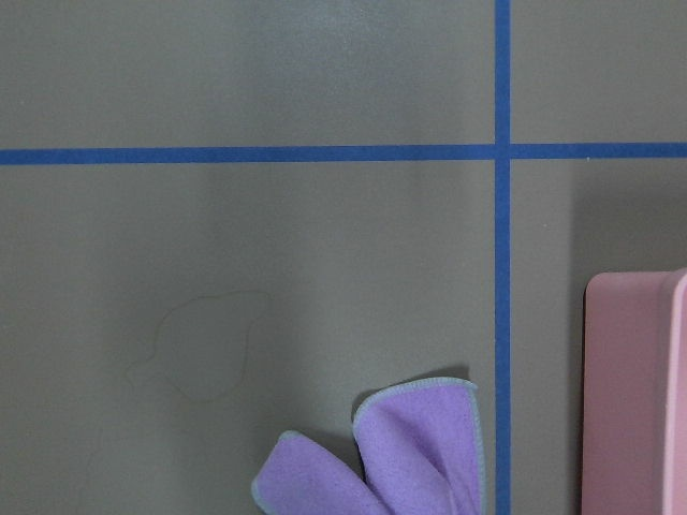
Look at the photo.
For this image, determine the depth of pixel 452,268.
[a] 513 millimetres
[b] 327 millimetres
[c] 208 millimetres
b
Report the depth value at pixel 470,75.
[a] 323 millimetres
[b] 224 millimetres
a
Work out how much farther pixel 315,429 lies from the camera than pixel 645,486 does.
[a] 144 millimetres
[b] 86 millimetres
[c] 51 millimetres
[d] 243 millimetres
b
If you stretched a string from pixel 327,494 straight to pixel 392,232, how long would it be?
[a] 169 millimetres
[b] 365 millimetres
a
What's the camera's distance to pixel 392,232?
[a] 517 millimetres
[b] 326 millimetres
b
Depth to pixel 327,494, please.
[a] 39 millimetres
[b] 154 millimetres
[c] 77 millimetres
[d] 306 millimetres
d
